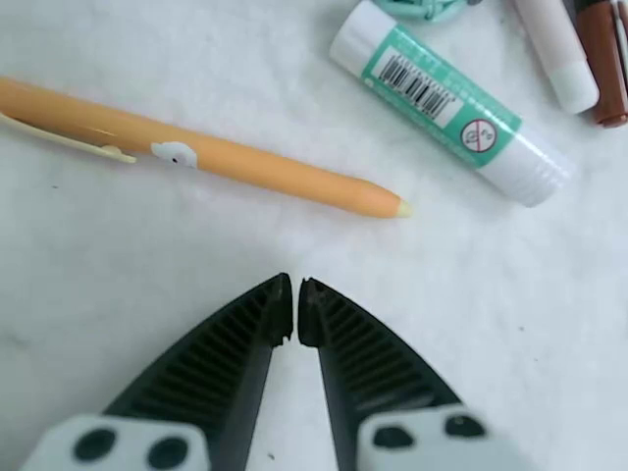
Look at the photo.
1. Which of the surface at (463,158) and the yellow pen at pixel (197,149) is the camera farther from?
the surface at (463,158)
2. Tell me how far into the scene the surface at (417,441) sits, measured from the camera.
7.4 cm
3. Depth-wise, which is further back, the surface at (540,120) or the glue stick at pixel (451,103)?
the surface at (540,120)
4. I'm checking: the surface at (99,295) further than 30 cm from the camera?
no
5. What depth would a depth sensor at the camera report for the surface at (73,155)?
13.9 cm
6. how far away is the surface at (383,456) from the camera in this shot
7.2 cm
